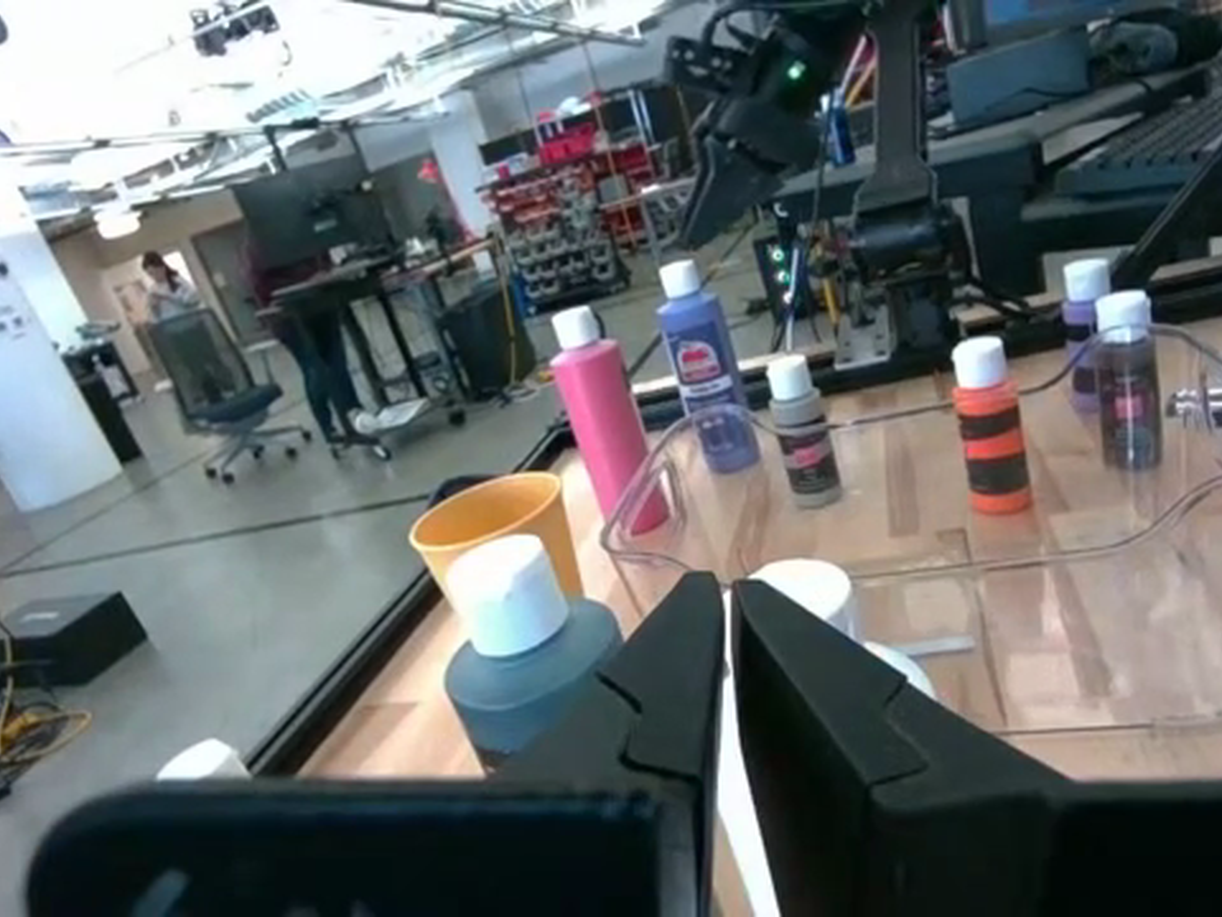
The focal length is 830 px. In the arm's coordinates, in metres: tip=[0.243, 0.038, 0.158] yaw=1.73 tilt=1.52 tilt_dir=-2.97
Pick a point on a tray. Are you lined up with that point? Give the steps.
Tray: at (1108, 653)
Spot straight below the gripper: below the image
Gap right in the image ≈ 0.106 m
Gap up in the image ≈ 0.137 m
Image right, in the arm's axes = (cos(yaw), sin(yaw)) = (cos(1.73), sin(1.73)) = (-0.159, 0.987)
Image up, in the arm's axes = (-sin(yaw), cos(yaw)) = (-0.987, -0.159)
Move = gap right * image right + gap up * image up = 0.106 * (-0.159, 0.987) + 0.137 * (-0.987, -0.159) = (-0.152, 0.083) m
Goal = tip + move = (0.243, 0.038) + (-0.152, 0.083) = (0.091, 0.121) m
Length of the move = sqrt((-0.152)^2 + 0.083^2) = 0.173 m
Lined up (within 0.02 m)? 0.173 >= 0.02, so no
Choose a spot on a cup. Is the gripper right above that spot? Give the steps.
Cup: at (484, 513)
Spot straight below the gripper: below the image
Gap right in the image ≈ -0.138 m
Gap up in the image ≈ 0.313 m
Image right, in the arm's axes = (cos(yaw), sin(yaw)) = (cos(1.73), sin(1.73)) = (-0.159, 0.987)
Image up, in the arm's axes = (-sin(yaw), cos(yaw)) = (-0.987, -0.159)
Move = gap right * image right + gap up * image up = -0.138 * (-0.159, 0.987) + 0.313 * (-0.987, -0.159) = (-0.287, -0.186) m
Goal = tip + move = (0.243, 0.038) + (-0.287, -0.186) = (-0.044, -0.148) m
Length of the move = sqrt((-0.287)^2 + (-0.186)^2) = 0.342 m
Lined up (within 0.02 m)? 0.342 >= 0.02, so no
